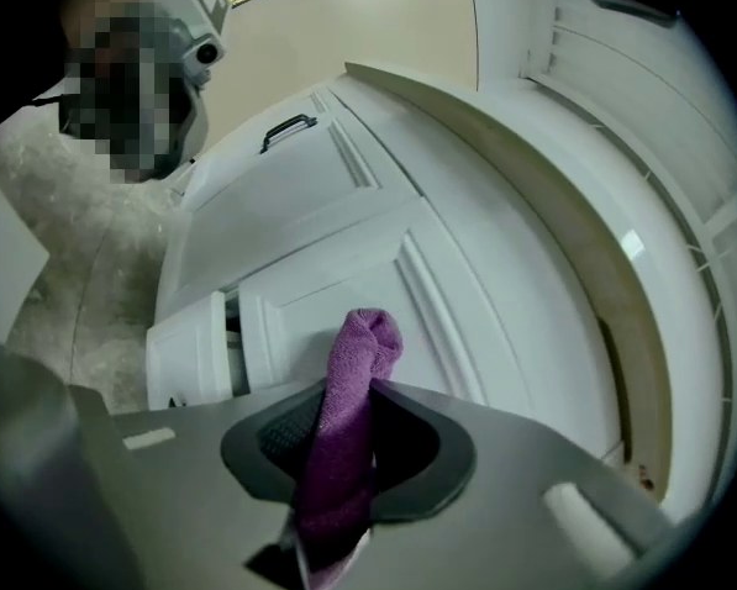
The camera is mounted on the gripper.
the spot at pixel (x=469, y=328) camera distance (inches) = 4.9
shallower of the spot at pixel (x=241, y=196) and the spot at pixel (x=268, y=312) = spot at pixel (x=268, y=312)
est. distance the spot at pixel (x=327, y=319) to the spot at pixel (x=241, y=196) (inches) = 10.6
the spot at pixel (x=461, y=175) camera range (inches) = 6.4
depth to the spot at pixel (x=204, y=175) (inches) = 13.7
range delta the spot at pixel (x=195, y=200) minus the spot at pixel (x=327, y=319) (inches) = 6.2
distance the spot at pixel (x=195, y=200) to the spot at pixel (x=461, y=175) (inches) = 21.1
